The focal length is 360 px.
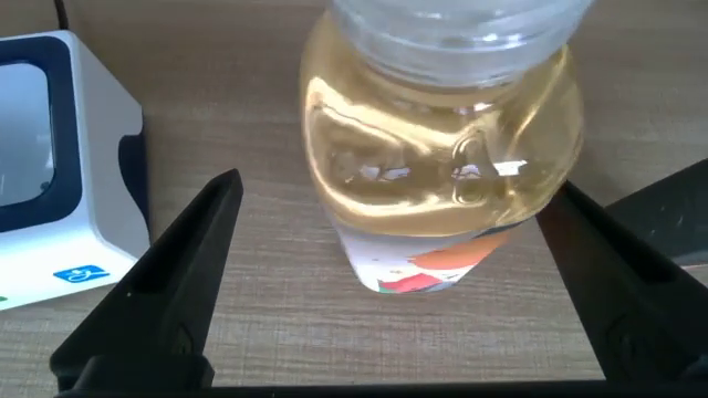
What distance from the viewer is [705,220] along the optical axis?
5.78 inches

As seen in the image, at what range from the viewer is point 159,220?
0.696 feet

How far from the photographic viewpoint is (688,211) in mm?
152
